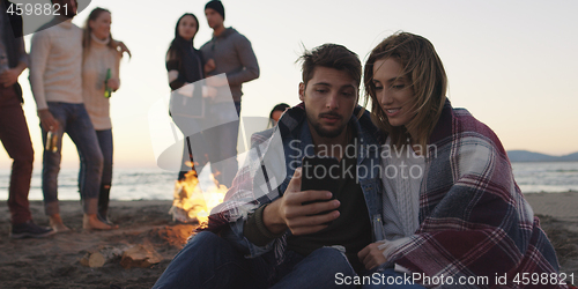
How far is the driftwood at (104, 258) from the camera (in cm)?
353.7
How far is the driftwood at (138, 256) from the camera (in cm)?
351.0
